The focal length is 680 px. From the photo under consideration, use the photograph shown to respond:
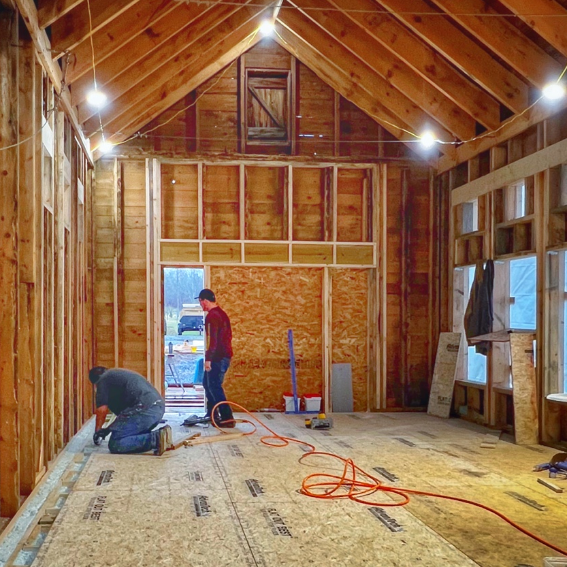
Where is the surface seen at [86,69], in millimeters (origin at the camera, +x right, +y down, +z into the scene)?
(-1908, -2066, 6556)

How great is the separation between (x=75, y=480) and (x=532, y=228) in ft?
18.0

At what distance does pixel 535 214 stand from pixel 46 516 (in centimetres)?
572

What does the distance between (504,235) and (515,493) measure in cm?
404

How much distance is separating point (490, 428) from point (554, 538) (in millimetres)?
4372

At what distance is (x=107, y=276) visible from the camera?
9.73 meters

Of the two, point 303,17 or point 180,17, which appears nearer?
point 180,17

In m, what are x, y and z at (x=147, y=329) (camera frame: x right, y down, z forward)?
(-1.94, 0.66, 9.68)

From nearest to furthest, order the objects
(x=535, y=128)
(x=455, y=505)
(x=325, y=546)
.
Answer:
(x=325, y=546)
(x=455, y=505)
(x=535, y=128)

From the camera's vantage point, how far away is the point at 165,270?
32.9 ft

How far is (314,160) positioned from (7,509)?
689 centimetres

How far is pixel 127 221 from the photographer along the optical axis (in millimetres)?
9843

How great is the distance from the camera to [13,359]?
467 cm

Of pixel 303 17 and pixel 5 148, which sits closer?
pixel 5 148

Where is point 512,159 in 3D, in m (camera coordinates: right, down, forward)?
(2.73, -1.48, 8.10)

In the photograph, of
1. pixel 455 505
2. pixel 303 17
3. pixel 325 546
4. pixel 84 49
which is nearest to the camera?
pixel 325 546

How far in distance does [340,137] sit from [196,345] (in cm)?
572

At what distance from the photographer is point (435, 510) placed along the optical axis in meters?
4.63

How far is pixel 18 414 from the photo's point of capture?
4635 mm

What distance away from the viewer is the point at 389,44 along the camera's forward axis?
26.3 feet

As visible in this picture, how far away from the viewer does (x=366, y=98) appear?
32.5ft

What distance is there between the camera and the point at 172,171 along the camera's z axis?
393 inches

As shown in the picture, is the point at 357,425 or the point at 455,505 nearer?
the point at 455,505
